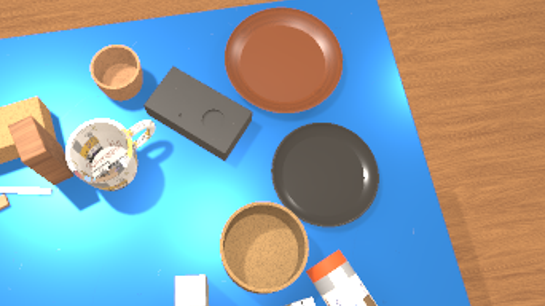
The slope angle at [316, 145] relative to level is 0°.
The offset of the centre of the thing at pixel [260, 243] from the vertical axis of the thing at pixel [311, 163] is 0.125 m.
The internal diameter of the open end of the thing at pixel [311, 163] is 0.131 m.
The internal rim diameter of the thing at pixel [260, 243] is 0.091 m.
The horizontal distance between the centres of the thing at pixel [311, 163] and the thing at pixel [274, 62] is 0.166 m.
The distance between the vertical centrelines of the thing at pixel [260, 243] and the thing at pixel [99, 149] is 0.216 m.
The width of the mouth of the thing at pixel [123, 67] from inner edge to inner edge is 0.057 m.
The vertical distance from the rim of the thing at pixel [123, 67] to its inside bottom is 0.042 m.
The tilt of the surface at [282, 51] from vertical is 90°.
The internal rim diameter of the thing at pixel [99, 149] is 0.067 m.
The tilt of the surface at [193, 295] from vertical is 90°.
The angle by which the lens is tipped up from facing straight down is 17°.
